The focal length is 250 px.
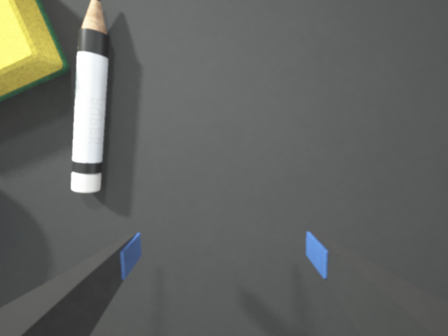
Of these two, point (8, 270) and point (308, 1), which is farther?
point (8, 270)

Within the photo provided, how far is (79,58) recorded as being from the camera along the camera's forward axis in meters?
0.149

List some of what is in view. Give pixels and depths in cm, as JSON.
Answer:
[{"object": "marker", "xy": [90, 100], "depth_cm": 15.2}]

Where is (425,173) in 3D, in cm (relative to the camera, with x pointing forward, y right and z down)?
(17.1, 13.7, 0.4)

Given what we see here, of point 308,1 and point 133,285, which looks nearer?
point 308,1

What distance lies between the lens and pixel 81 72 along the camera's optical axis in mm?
149

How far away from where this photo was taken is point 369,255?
180 mm

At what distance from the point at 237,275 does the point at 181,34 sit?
175mm

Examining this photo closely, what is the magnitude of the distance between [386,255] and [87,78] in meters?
0.235

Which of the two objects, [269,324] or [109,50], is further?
[269,324]

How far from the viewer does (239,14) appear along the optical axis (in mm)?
159

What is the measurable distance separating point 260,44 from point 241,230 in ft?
0.423

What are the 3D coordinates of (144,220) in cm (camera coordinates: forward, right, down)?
(18.0, -5.9, 3.9)

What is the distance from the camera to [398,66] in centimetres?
16.2

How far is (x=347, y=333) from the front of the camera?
0.618ft

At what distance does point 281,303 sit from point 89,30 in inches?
8.94

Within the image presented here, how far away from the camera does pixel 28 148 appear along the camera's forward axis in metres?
0.175

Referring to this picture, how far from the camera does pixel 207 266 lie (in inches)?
7.23
